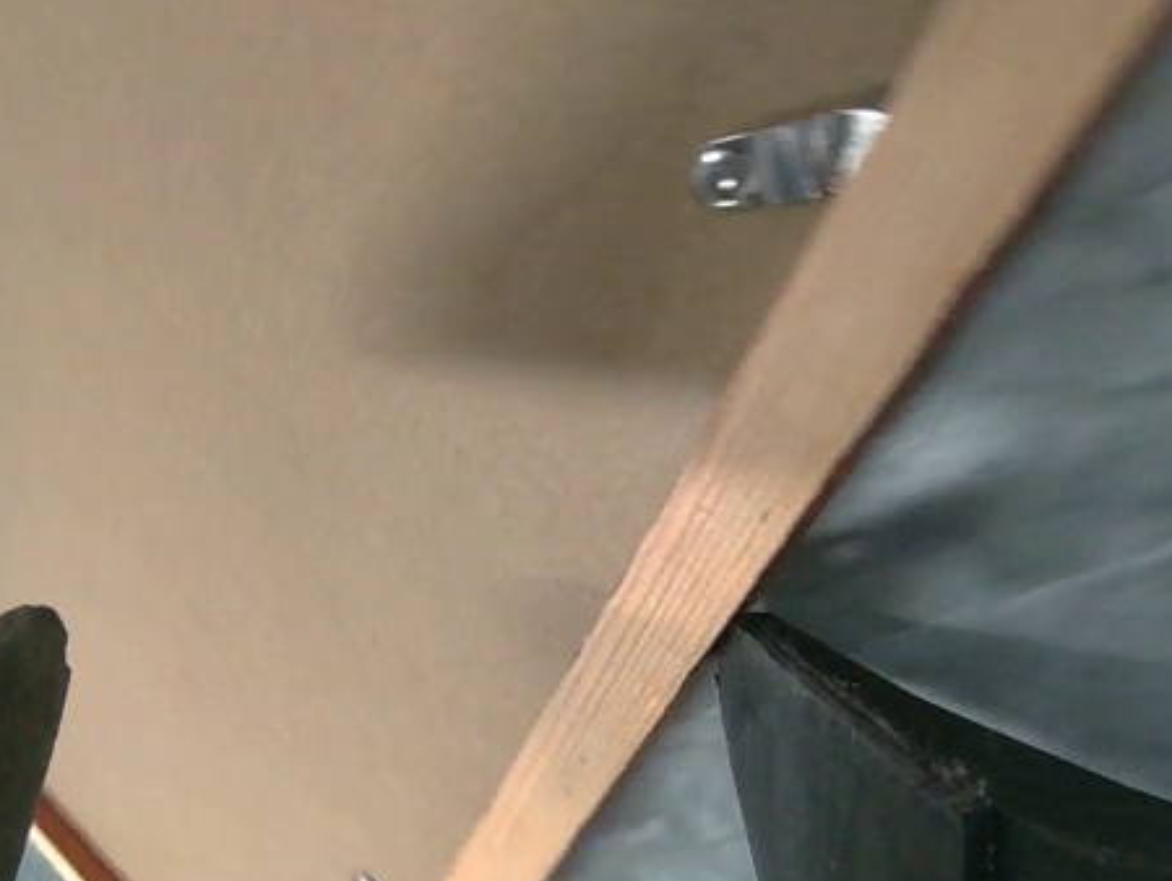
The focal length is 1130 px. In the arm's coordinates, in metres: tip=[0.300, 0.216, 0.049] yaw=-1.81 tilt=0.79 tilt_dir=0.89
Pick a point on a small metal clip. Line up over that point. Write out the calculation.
Small metal clip: pixel (769, 168)
Going straight down, the gripper lands at: (554, 522)
Offset right in the image ≈ 0.026 m
Offset up in the image ≈ 0.058 m
Image right, in the arm's axes = (cos(yaw), sin(yaw)) = (cos(-1.81), sin(-1.81)) = (-0.237, -0.972)
Image up, in the arm's axes = (-sin(yaw), cos(yaw)) = (0.972, -0.237)
Move = offset right × image right + offset up × image up = 0.026 × (-0.237, -0.972) + 0.058 × (0.972, -0.237) = (0.050, -0.039) m
Target = tip + move = (0.300, 0.216) + (0.050, -0.039) = (0.350, 0.177) m
Length of the move = √(0.050² + (-0.039)²) = 0.063 m
Lined up to begin with (within 0.02 m)? 0.063 ≥ 0.02, so no
